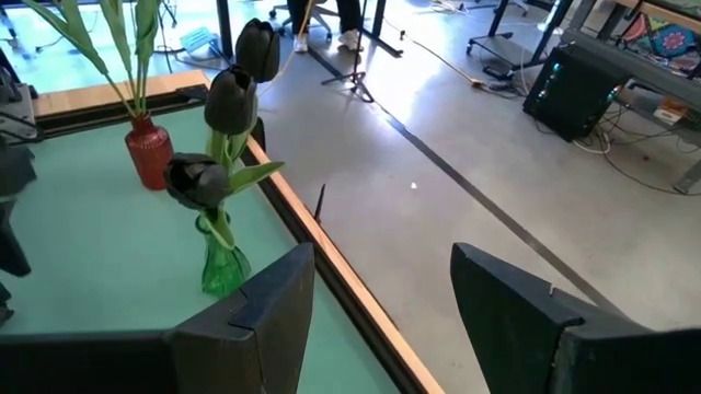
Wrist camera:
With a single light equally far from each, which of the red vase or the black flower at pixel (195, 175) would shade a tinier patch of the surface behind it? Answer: The black flower
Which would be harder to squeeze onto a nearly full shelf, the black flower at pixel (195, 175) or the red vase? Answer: The red vase
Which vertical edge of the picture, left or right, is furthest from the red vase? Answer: Right
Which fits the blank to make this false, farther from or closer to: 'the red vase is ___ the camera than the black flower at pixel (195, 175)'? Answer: Closer to
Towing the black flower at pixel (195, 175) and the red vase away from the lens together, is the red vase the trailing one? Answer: No
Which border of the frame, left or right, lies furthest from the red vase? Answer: Right
